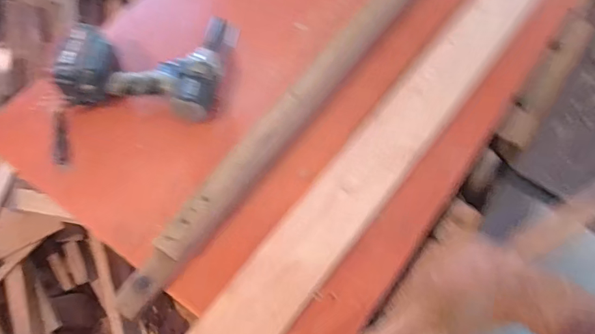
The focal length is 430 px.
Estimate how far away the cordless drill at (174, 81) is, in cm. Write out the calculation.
Edge pixels: (58, 53), (225, 74)
Real span ≈ 28.3 cm
Span in the image = √((225 − 58)² + (74 − 53)²) = 168 px
Distance = focal length × real span ÷ span in the image = 430 × 28.3 ÷ 168 = 72.4 cm
